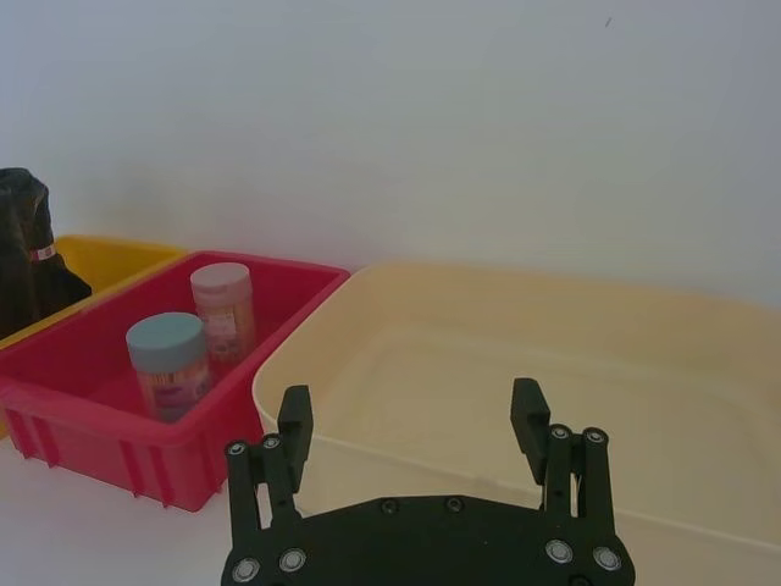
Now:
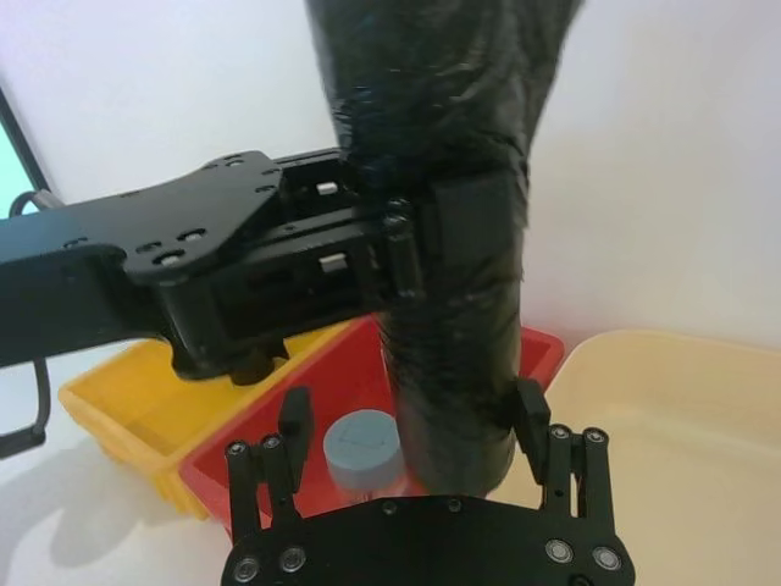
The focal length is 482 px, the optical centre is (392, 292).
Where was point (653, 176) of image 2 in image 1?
[407, 133]
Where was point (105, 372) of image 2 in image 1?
out of view
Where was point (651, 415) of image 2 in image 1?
[420, 331]
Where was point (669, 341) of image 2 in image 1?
[428, 266]
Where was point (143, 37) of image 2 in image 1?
out of view
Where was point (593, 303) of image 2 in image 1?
[374, 242]
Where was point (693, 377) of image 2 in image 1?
[446, 294]
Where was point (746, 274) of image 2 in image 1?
[472, 209]
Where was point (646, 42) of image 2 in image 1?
[393, 30]
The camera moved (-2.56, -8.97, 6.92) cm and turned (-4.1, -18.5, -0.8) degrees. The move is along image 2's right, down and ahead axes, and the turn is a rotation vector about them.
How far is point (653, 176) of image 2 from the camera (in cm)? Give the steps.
Match in image 1: (407, 133)
Lens distortion: small
Without the rotation = (407, 133) rotated by (4.1, 18.5, 0.8) degrees = (576, 83)
Shift in y = 83 - 176 = -93 px
Pixels from centre = 83 - 292 = -209 px
Depth = (focal length · move down - pixels from centre · move ahead) / shift = (482 · (-8.97) - (-209) · 6.92) / (-93) = (-4323.54 - (-1446.28)) / (-93) = -2877.26 / (-93) = 30.9 cm
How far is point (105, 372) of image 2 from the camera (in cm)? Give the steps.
Match in image 1: out of view, so can't triangulate
Estimated depth ≈ 43.0 cm
